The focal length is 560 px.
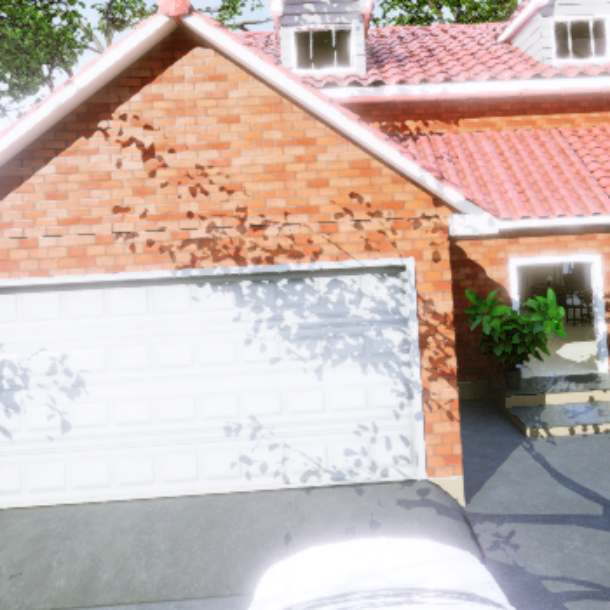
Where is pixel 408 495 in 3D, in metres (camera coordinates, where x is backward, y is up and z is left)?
(-6.54, -2.02, -1.17)

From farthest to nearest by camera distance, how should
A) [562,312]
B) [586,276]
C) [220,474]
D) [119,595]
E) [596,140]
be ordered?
1. [586,276]
2. [596,140]
3. [562,312]
4. [220,474]
5. [119,595]

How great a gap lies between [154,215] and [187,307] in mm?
1143

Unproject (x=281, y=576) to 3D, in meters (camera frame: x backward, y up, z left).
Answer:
(-4.32, -1.83, 0.14)

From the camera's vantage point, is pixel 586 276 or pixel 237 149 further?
pixel 586 276

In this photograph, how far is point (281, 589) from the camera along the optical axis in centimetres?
408

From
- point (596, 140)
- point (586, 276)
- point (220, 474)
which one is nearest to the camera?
point (220, 474)

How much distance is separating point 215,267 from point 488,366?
621 centimetres

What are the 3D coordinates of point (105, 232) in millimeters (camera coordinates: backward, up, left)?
(-6544, 889, 2279)

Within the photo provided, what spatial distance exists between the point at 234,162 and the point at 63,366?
307cm

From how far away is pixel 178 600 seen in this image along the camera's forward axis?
566 centimetres

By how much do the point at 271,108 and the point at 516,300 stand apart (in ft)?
20.8

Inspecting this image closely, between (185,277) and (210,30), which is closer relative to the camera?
(210,30)

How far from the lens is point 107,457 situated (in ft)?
23.0

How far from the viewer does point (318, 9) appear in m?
11.7

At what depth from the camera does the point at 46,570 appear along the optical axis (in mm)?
6090

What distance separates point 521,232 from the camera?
1019cm

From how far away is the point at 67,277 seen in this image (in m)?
6.60

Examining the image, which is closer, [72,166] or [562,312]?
[72,166]

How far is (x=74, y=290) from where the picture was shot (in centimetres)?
676

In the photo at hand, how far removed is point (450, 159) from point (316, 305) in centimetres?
624

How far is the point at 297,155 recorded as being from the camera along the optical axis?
20.8 ft

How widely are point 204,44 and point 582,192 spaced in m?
7.72
